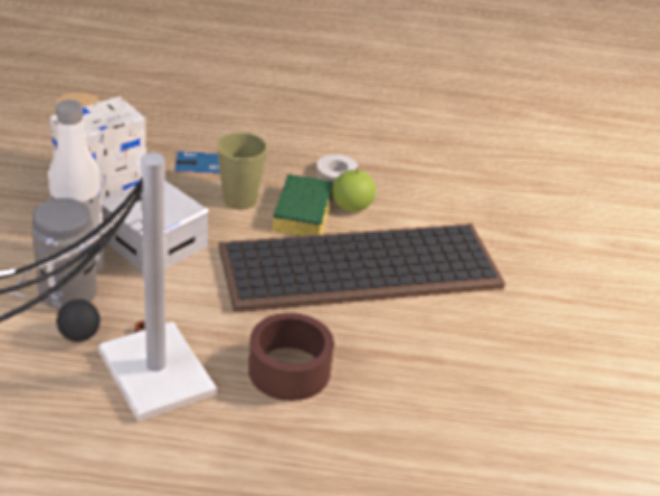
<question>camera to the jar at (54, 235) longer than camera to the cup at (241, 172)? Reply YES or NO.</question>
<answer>NO</answer>
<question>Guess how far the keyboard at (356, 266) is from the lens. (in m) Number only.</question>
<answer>1.35</answer>
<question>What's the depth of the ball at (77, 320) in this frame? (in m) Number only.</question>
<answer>1.19</answer>
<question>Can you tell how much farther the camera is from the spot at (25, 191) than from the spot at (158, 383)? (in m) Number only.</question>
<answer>0.28</answer>
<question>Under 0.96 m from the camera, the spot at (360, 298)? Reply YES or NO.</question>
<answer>NO</answer>
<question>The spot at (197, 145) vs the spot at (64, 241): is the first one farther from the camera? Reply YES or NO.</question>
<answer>YES</answer>
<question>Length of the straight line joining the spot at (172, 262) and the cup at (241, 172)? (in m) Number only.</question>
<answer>0.16</answer>
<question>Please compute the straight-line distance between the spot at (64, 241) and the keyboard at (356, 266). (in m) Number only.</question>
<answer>0.38</answer>
